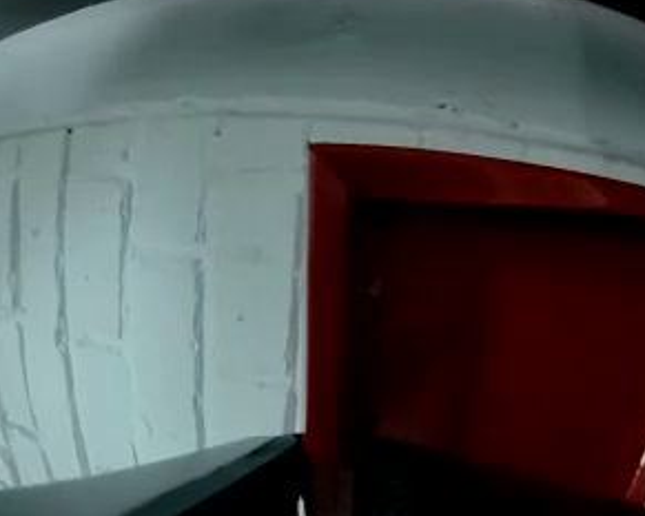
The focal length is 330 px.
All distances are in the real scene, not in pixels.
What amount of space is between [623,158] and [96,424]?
417 mm

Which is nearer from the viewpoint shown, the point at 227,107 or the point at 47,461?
the point at 227,107

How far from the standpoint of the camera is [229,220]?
0.196 m

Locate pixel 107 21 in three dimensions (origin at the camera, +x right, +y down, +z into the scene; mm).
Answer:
(-146, -162, 182)

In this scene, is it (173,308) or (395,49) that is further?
(173,308)

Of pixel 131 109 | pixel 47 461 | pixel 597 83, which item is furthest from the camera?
pixel 47 461

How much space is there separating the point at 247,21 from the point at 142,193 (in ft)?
0.406

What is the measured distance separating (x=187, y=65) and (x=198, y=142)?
0.049 m

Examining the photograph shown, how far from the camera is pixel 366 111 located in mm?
169

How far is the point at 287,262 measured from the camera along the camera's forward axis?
0.623ft

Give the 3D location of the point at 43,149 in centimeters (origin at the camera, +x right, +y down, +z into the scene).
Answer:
(-22.2, -8.9, 22.0)

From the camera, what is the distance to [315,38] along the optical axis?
0.165 m

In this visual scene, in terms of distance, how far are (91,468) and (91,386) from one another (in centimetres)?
9.2

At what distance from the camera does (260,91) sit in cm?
18.0

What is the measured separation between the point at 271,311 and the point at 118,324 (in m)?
0.123

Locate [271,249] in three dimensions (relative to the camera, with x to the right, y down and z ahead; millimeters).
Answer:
(-29, -5, 191)

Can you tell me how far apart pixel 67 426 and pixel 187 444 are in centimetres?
13.1

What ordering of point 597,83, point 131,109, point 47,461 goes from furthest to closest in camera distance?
point 47,461
point 131,109
point 597,83

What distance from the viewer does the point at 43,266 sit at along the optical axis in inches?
9.07

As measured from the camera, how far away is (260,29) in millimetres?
169

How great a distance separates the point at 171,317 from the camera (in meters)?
0.213

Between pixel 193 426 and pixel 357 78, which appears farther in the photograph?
pixel 193 426

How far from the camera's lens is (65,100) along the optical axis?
208mm
